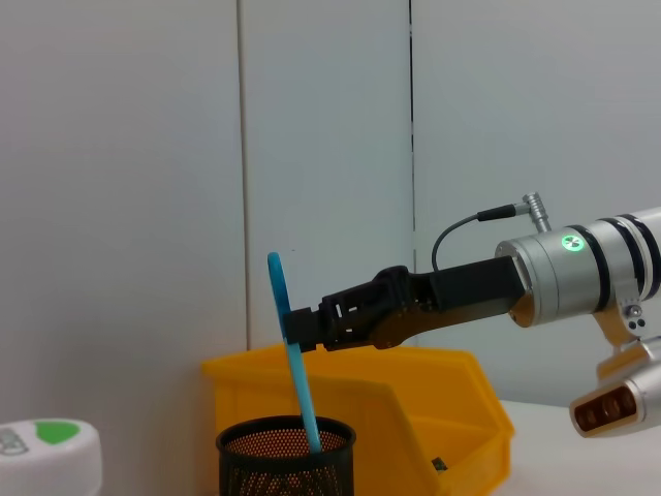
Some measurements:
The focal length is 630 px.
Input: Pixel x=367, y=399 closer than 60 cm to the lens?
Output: yes
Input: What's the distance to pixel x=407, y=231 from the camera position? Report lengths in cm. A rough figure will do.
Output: 93 cm
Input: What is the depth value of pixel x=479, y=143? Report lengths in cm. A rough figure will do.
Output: 90 cm
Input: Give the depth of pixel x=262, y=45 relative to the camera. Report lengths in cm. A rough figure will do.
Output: 63 cm
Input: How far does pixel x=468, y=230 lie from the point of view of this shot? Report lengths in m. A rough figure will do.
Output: 0.91 m
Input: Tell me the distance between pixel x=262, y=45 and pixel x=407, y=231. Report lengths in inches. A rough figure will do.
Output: 15 in
